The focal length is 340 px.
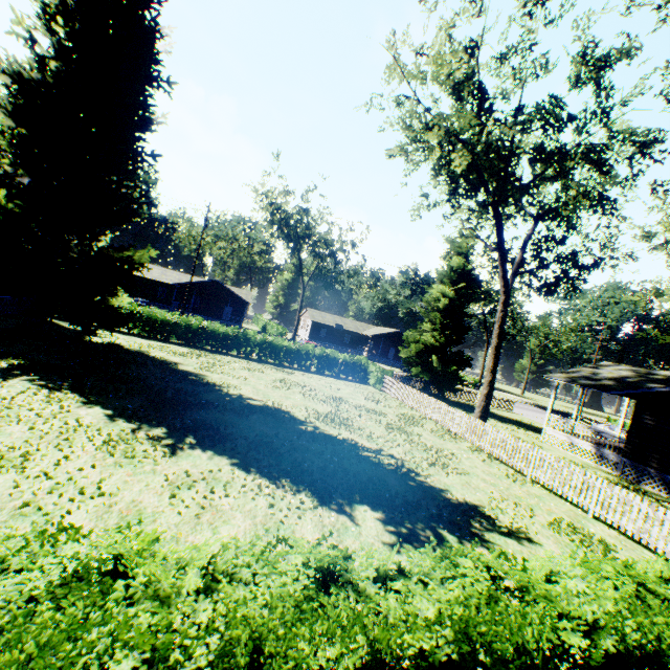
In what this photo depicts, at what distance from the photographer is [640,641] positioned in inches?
151

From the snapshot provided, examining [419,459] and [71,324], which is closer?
[419,459]

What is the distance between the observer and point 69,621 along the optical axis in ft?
7.36

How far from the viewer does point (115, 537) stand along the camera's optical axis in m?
2.99

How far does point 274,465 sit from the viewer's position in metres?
9.23

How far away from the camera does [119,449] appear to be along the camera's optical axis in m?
7.91

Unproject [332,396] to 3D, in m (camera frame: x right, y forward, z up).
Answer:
(-0.16, 20.44, -3.74)

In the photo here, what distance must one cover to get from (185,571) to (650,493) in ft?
72.9

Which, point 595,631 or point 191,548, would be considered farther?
point 595,631

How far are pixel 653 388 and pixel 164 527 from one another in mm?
23328

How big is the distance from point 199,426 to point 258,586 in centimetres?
845

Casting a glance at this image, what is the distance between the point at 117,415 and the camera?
32.3 feet

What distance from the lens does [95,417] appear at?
30.7 ft

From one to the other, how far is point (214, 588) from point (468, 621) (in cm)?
233

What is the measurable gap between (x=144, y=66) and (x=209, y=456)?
18.1m

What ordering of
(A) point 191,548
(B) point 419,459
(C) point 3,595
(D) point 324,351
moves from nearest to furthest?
(C) point 3,595
(A) point 191,548
(B) point 419,459
(D) point 324,351

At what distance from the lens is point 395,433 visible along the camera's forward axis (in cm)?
1531

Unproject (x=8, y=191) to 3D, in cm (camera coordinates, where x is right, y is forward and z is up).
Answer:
(-1430, 1469, 631)

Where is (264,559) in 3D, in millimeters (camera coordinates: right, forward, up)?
(-683, 3238, -2171)

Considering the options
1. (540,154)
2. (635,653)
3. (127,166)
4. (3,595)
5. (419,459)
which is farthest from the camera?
(127,166)

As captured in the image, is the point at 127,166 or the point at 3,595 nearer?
the point at 3,595

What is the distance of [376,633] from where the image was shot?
270 centimetres

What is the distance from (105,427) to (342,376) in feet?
75.3
